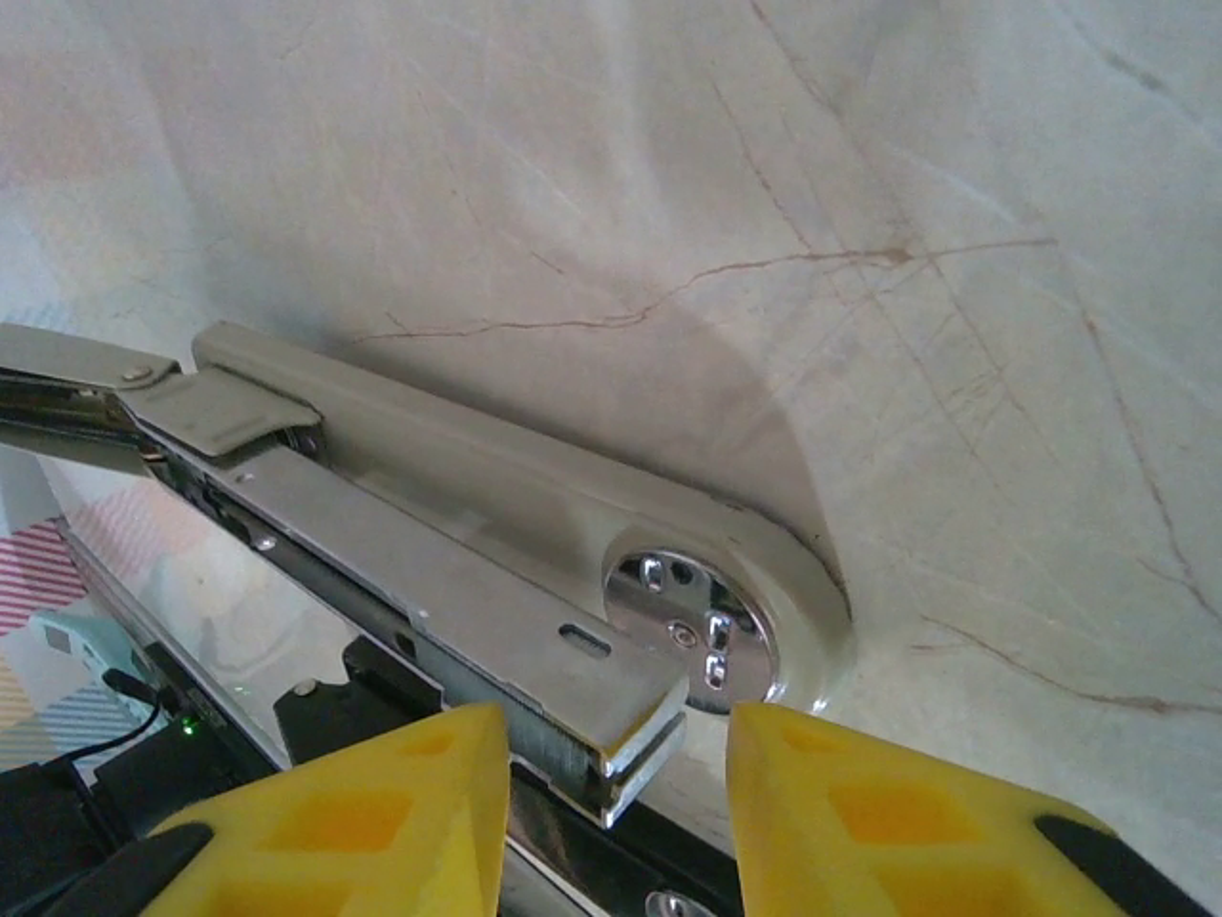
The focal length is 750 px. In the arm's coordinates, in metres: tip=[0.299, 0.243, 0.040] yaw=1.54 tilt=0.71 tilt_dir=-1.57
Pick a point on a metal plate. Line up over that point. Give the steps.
Metal plate: pixel (669, 600)
Where the gripper would land: (614, 743)
Offset right in the picture ~ -0.005 m (measured parallel to the ground, though from here the point appears right of the landing spot)
Offset up in the picture ~ 0.008 m
Picture right, in the arm's axes = (cos(yaw), sin(yaw)) = (cos(1.54), sin(1.54)) = (0.031, 1.000)
Picture up, in the arm's axes = (-sin(yaw), cos(yaw)) = (-1.000, 0.031)
Move = offset right * picture right + offset up * picture up = -0.005 * (0.031, 1.000) + 0.008 * (-1.000, 0.031) = (-0.008, -0.005) m
New position = tip + move = (0.299, 0.243) + (-0.008, -0.005) = (0.291, 0.238) m
Length of the move = sqrt((-0.008)**2 + (-0.005)**2) = 0.009 m
Already lined up (within 0.02 m)? 0.009 < 0.02, so yes
